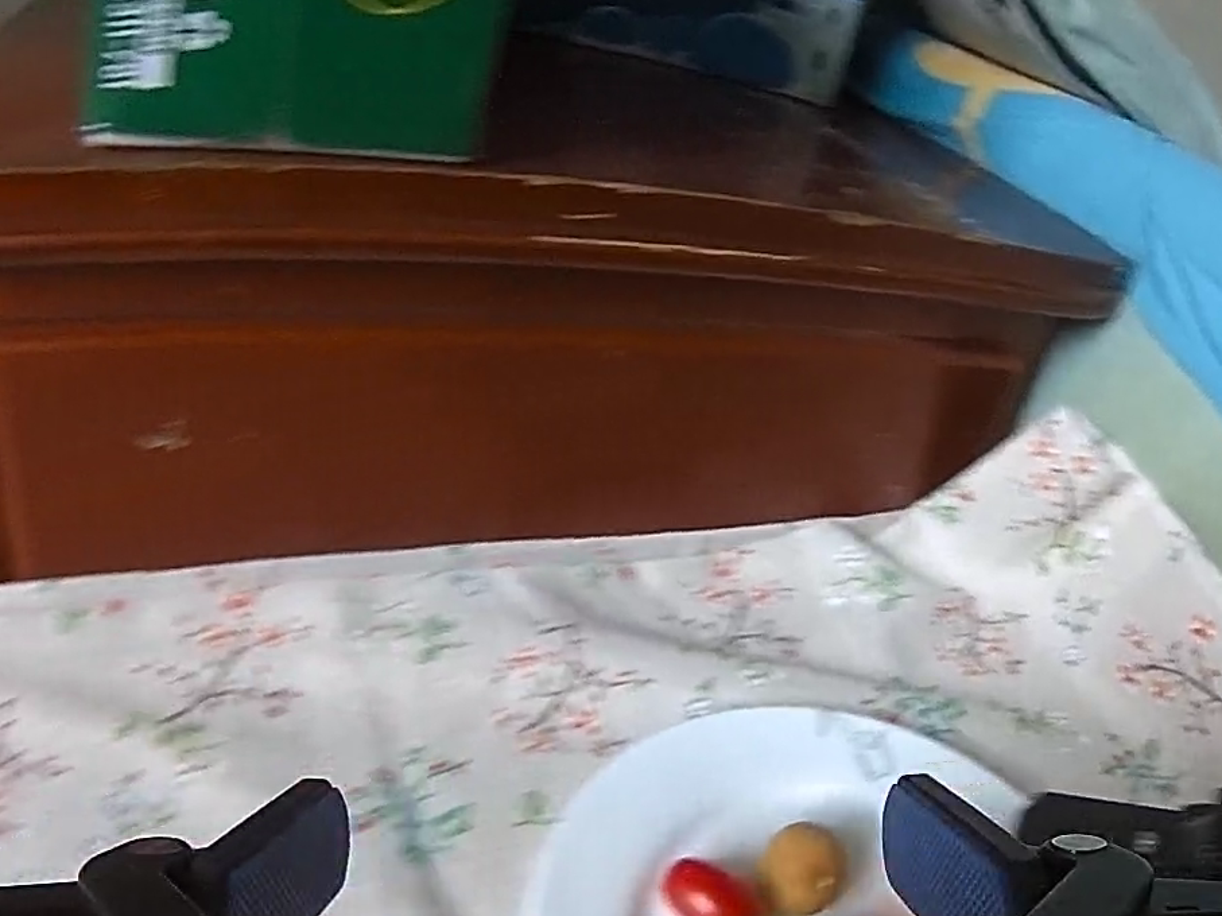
Input: Relative to the floral cloth located at (x=1039, y=620), which way is the brown fruit located at (x=800, y=869) in the photo: right or left?
Output: left
Input: Does the brown fruit located at (x=800, y=869) have a width above 50 mm? (Y/N)
Output: N
Input: In this wrist-camera image, is the red tomato located at (x=710, y=900) closer to the camera than the floral cloth located at (x=1039, y=620) or farther from it?
Output: closer
Input: For the floral cloth located at (x=1039, y=620) to reach the red tomato located at (x=710, y=900), which vertical direction in the image does it need to move?
Output: down
